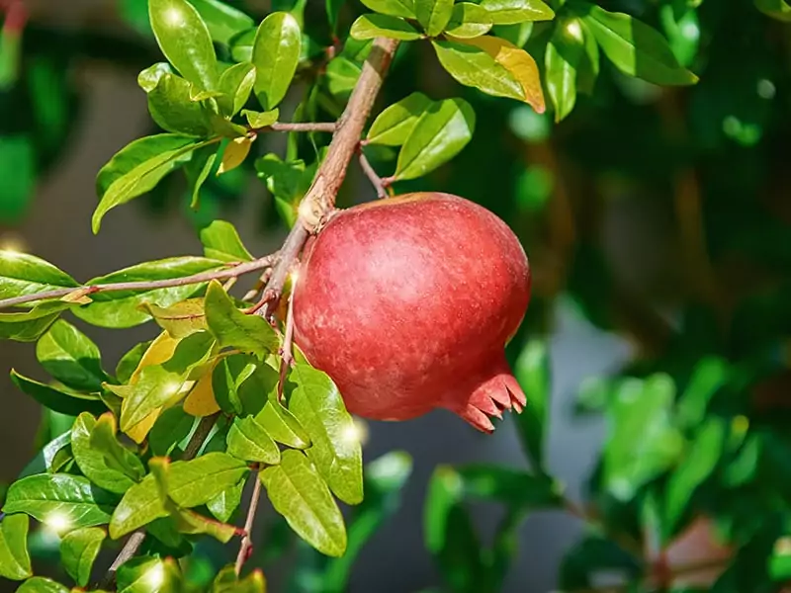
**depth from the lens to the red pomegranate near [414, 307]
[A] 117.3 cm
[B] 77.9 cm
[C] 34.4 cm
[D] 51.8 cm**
D

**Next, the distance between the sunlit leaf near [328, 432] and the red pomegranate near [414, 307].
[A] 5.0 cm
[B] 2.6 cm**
A

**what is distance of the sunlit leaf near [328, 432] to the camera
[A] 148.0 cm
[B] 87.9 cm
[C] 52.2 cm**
C

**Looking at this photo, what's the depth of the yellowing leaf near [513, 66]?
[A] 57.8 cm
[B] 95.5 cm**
A

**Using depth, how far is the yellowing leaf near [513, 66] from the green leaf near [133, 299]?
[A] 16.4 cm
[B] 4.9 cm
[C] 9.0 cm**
A

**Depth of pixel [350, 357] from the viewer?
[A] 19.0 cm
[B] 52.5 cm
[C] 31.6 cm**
B

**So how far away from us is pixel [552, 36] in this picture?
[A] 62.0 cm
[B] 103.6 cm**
A

